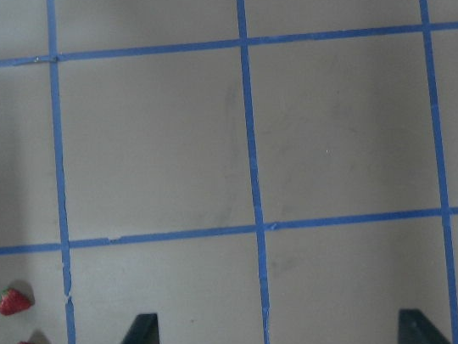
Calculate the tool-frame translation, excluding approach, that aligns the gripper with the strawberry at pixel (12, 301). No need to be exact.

30 centimeters to the left and 12 centimeters down.

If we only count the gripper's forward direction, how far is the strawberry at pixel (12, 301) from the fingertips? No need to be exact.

29 centimeters.

